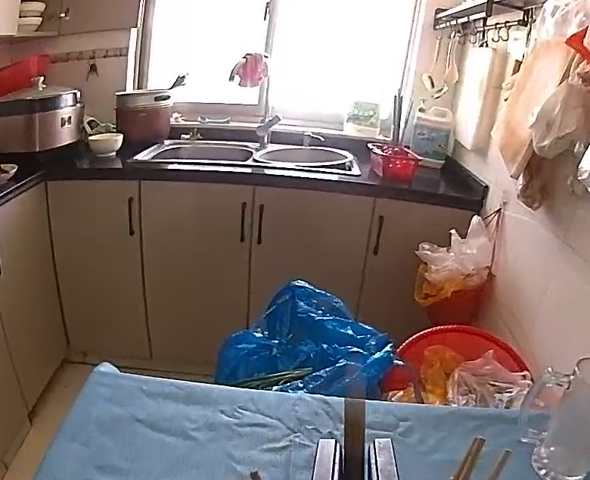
What depth would a depth sensor at the camera report for point column 378, row 100? Give it in centimeters. Tell me briefly.
Answer: Somewhere near 188 centimeters.
What depth would a depth sensor at the camera report for the blue plastic bag at column 307, row 340? Give it in centimeters. Tell me briefly.
Answer: Depth: 92 centimeters.
Distance of the blue plastic bag at column 307, row 340 relative to point column 15, row 446? Give it in centimeters. Answer in a sentence.
Answer: The distance is about 110 centimeters.
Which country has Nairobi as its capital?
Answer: Kenya
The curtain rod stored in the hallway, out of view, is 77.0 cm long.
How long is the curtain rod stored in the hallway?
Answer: The curtain rod is 77.0 cm long.
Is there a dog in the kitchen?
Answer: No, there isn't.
Which one is farther, camera-wise: point column 125, row 462 or point column 464, row 397? Answer in a sentence.
Answer: Point column 464, row 397 sits farther back.
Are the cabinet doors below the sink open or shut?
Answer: Shut
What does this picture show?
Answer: It shows a kitchen with pale cabinets, a dark countertop and a sink under a bright window, with plastic bags on the far side of a table covered in blue cloth.
